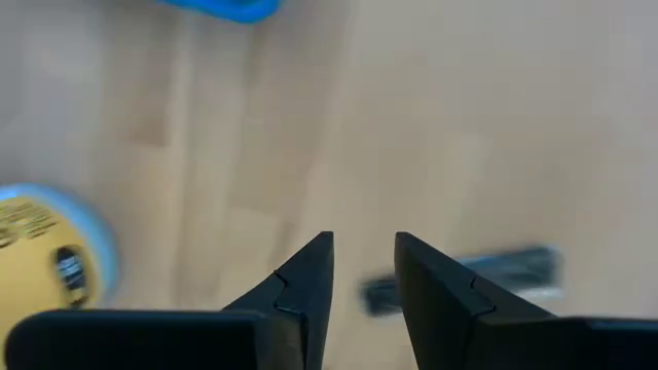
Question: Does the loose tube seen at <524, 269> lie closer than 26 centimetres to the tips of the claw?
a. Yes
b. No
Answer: a.

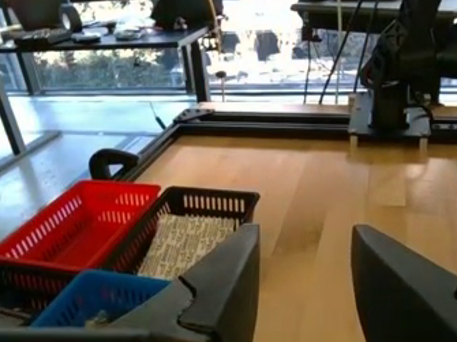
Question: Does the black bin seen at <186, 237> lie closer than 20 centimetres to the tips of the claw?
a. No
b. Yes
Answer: a.

